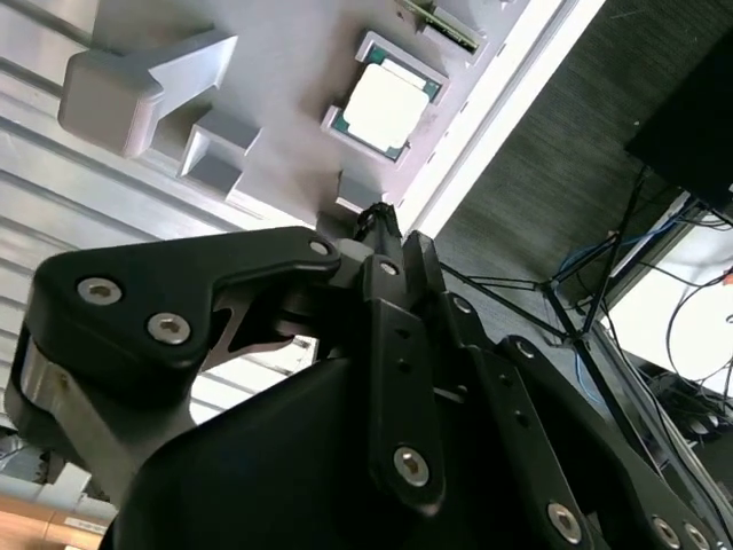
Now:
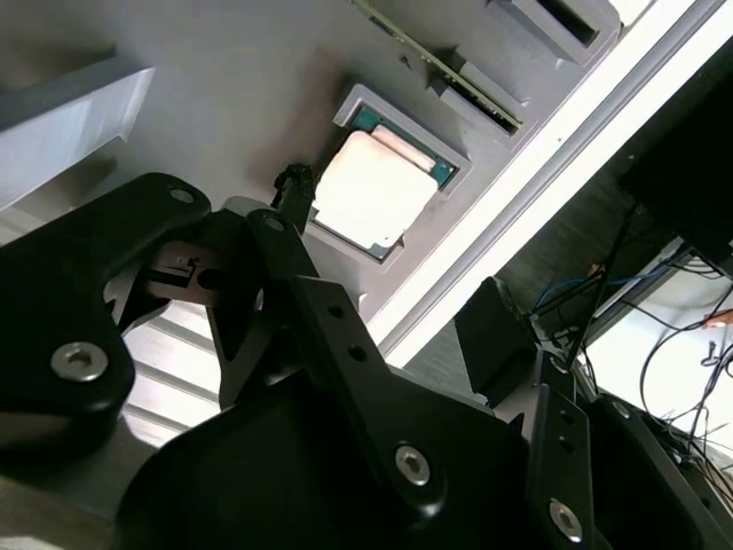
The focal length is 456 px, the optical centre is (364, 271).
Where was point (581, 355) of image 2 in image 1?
[604, 319]
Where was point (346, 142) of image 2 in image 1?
[364, 72]
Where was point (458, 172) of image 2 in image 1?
[442, 87]
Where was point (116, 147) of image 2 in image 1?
[212, 93]
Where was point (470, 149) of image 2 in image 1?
[448, 70]
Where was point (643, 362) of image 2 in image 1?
[667, 322]
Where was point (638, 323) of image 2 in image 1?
[658, 283]
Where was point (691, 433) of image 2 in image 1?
[724, 393]
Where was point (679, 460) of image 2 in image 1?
[716, 423]
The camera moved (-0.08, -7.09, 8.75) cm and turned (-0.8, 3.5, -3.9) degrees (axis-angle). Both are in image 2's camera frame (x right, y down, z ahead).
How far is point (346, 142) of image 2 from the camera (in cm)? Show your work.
Same point in image 1: (364, 72)
Lens distortion: small
With the camera's turn undone = (364, 72) rotated by (0.8, -3.5, 3.9) degrees = (350, 64)
Shift in y = 64 - 142 = -78 px
Pixels from centre = 64 - 271 = -207 px
Depth = (focal length · move down - pixels from centre · move ahead) / shift = (456 · (-7.09) - (-207) · 8.75) / (-78) = (-3233.04 - (-1811.25)) / (-78) = -1421.79 / (-78) = 18.2 cm
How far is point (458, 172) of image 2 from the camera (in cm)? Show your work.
Same point in image 1: (442, 87)
Lens distortion: small
With the camera's turn undone = (442, 87) rotated by (0.8, -3.5, 3.9) degrees = (426, 86)
Shift in y = 86 - 172 = -86 px
Pixels from centre = 86 - 271 = -185 px
Depth = (focal length · move down - pixels from centre · move ahead) / shift = (456 · (-7.09) - (-185) · 8.75) / (-86) = (-3233.04 - (-1618.75)) / (-86) = -1614.29 / (-86) = 18.8 cm
